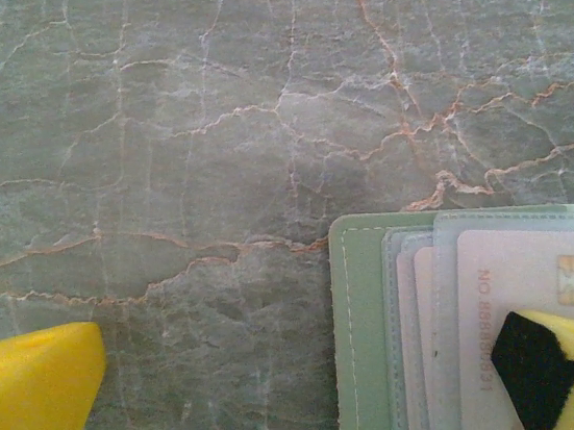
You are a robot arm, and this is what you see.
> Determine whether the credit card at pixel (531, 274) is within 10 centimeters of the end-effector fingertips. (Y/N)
Y
